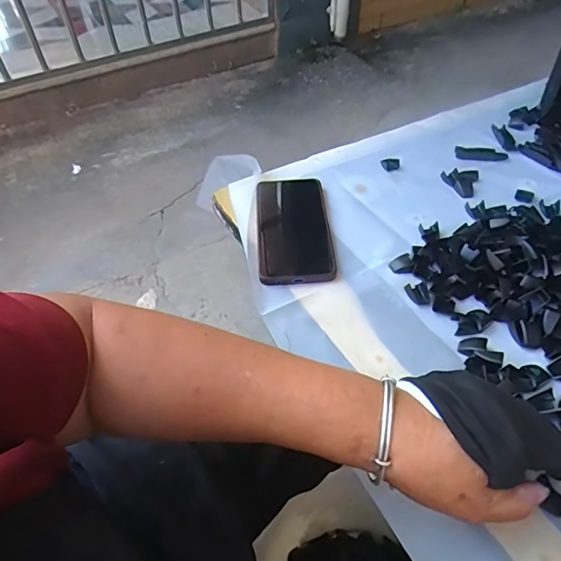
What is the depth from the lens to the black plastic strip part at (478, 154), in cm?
59.7
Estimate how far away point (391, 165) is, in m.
0.585
